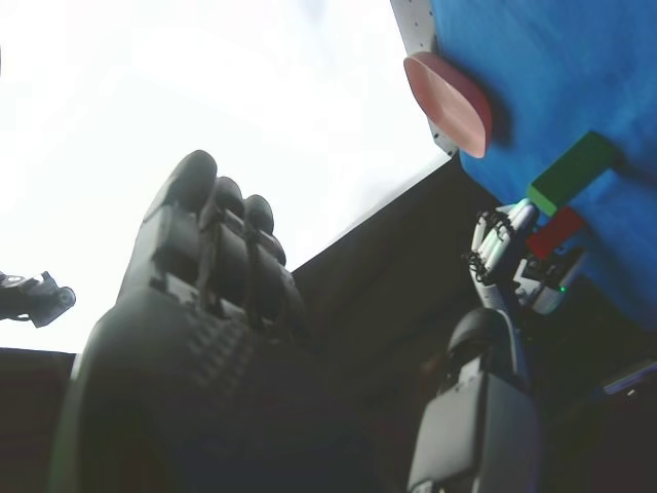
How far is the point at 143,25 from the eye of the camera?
1.146 feet

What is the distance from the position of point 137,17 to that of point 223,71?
101 mm

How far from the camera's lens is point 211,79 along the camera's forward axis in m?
0.42

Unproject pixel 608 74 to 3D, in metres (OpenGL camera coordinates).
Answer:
(0.159, 0.120, -0.200)

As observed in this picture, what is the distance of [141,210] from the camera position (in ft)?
1.72

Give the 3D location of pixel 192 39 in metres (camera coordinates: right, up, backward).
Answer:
(-0.159, 0.265, -0.378)

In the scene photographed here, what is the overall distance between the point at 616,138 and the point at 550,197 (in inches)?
2.22

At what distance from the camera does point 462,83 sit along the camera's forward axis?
332 mm

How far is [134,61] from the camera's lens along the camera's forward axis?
14.63 inches

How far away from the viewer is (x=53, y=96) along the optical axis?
36.6 centimetres

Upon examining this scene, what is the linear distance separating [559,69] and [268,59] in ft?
1.11

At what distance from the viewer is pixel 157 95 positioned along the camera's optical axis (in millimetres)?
409

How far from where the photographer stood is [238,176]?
0.56 meters

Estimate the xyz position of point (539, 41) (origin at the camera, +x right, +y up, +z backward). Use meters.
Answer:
(0.134, 0.157, -0.224)

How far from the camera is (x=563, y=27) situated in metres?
0.20
